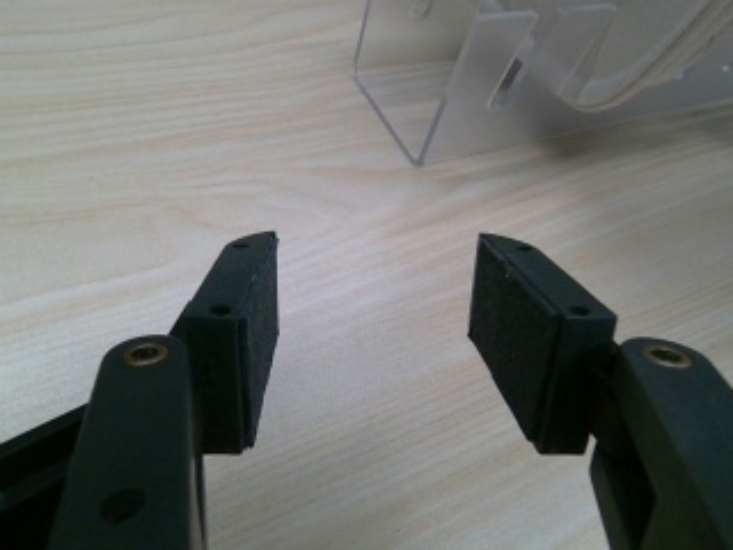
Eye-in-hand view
(1) Kindly provide the distance between the point at (571,271) and the point at (507,415). (in inches)
Solution: Estimated: 2.8 inches.
(2) Kindly provide the distance between the point at (507,90) and the point at (163,35). (in inches)
Solution: Estimated: 6.3 inches.
(3) Kindly provide the distance between the point at (450,434) and the point at (418,482). (in inches)
Solution: Estimated: 0.7 inches.
(4) Please identify which of the point at (507,415) and the point at (571,271) is nearest the camera.
Solution: That's the point at (507,415).
(5) Now determine: the point at (450,434) or the point at (163,35), which is farther from the camera?
Solution: The point at (163,35) is farther.
(6) What's the camera depth reading for the point at (282,269) in inches?
Solution: The camera is 6.8 inches from the point at (282,269).
(7) Depth of the point at (507,90) from the viewer in inches?
Solution: Approximately 7.8 inches.
